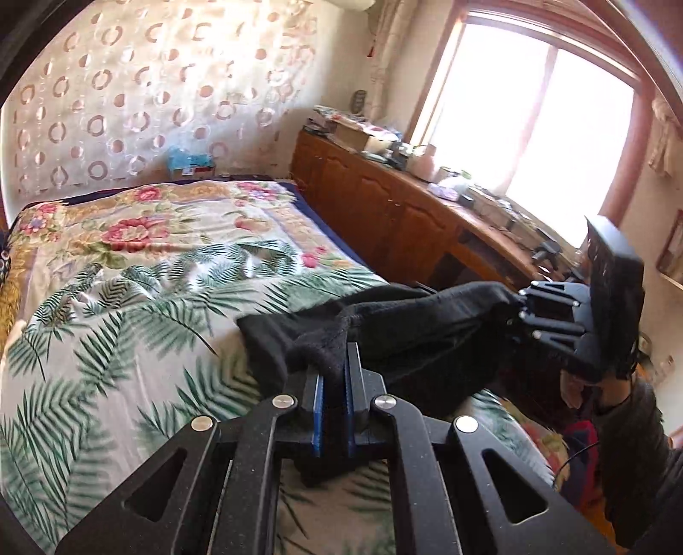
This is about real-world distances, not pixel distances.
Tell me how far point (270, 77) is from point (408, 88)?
3.199 ft

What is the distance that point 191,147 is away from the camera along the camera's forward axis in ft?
4.643

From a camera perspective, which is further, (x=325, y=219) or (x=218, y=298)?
(x=325, y=219)

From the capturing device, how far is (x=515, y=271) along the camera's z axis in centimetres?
100.1

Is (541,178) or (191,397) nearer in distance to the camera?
(191,397)

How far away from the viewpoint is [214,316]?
260 millimetres

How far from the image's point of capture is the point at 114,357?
0.179m

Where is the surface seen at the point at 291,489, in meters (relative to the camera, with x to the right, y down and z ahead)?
(-0.034, 0.153, 0.157)

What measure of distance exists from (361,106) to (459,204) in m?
1.167

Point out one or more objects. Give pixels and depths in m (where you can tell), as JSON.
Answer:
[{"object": "bed", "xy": [127, 299]}, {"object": "wooden cabinet run", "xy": [384, 205], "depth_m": 1.425}, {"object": "black fleece garment", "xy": [409, 337], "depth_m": 0.145}]

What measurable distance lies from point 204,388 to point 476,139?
1.822m

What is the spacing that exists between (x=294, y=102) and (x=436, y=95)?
102.7cm

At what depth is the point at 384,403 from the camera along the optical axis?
74mm

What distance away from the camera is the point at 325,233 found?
110.0 cm

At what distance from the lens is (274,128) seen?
65.71 inches

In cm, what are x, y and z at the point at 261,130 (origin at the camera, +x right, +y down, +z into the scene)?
(-54.2, -114.0, 162.6)

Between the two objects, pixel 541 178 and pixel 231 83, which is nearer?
pixel 541 178

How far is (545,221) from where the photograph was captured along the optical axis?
44.68 inches
